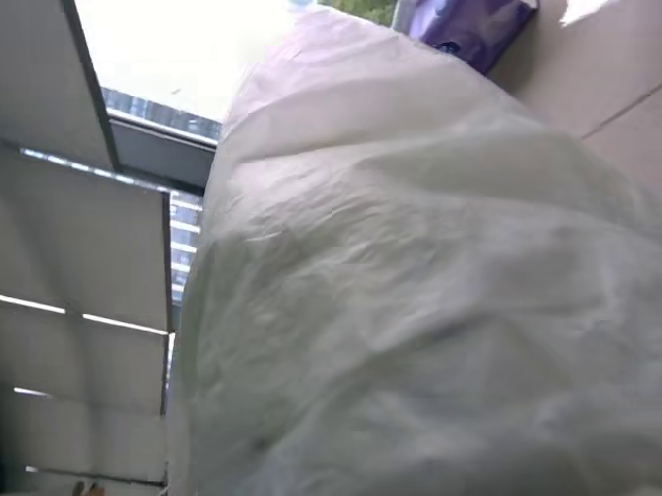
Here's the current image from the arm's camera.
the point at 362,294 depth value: 87 millimetres
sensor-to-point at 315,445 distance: 70 millimetres
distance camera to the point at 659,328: 76 millimetres
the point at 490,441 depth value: 63 millimetres
